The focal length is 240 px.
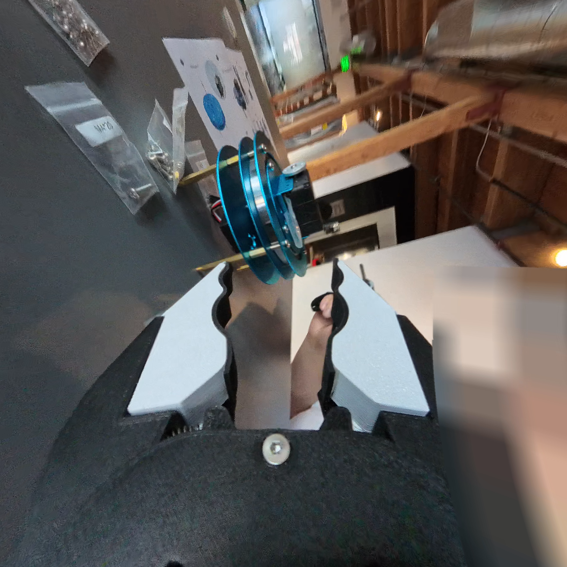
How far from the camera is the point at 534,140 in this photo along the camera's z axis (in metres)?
2.198

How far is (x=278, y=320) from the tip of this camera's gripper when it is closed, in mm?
212

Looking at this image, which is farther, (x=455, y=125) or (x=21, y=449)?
(x=455, y=125)

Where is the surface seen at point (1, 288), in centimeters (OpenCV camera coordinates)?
(-9.7, 0.2, 8.2)

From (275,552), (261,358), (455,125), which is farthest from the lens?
(455,125)

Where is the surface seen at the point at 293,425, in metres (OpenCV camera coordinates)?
(0.016, 0.234, 0.393)

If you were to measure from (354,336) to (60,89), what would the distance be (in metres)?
0.181

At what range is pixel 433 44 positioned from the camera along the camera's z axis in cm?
271.2

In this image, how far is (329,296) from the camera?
407mm

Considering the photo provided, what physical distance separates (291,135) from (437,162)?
9.632 ft

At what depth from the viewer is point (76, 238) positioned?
0.109 meters

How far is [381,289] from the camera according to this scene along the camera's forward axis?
9.347 ft

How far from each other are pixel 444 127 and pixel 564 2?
3.078ft

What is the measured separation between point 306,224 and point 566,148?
3408 mm

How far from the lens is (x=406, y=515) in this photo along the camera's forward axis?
0.136ft

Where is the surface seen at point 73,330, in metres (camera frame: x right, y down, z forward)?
(-0.088, 0.020, 0.100)

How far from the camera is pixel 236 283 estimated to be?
25.2cm

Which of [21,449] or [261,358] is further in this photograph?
[261,358]

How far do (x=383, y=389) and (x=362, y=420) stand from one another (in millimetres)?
10

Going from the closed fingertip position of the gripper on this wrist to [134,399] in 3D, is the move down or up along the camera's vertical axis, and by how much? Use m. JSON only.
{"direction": "down", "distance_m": 0.045}

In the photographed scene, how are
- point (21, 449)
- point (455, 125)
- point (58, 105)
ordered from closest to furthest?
point (21, 449)
point (58, 105)
point (455, 125)

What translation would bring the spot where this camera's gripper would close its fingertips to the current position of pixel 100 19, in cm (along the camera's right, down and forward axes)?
(-11.9, -15.7, 0.2)

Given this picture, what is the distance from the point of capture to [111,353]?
0.112 meters

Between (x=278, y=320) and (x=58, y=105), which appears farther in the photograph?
(x=278, y=320)

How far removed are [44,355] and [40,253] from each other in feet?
0.132

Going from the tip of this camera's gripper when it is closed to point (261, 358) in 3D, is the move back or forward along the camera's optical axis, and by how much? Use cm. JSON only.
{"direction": "forward", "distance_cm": 11.4}

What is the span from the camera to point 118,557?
0.124ft
